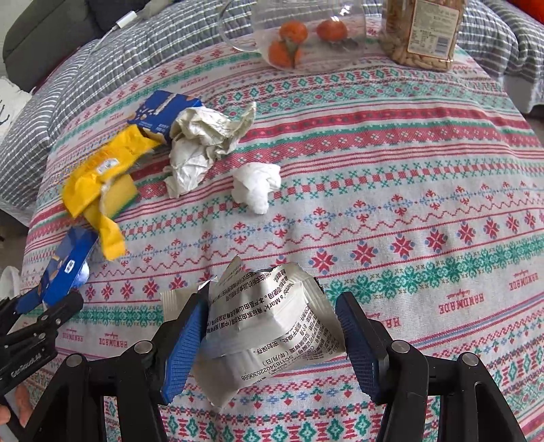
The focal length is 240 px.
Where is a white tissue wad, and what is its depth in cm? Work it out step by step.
Position in the image: (255, 180)
Opposite edges: (253, 211), (258, 162)
Size in pixels = √((258 − 253)² + (211 − 162)²) = 49 px
True size ≈ 3.8 cm
Depth = focal length × true size / size in pixels = 240 × 3.8 / 49 = 18.6 cm
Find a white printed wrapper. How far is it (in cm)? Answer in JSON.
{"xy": [271, 323], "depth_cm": 8.1}
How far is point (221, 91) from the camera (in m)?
0.258
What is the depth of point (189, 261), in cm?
18.9
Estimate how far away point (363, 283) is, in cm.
15.2
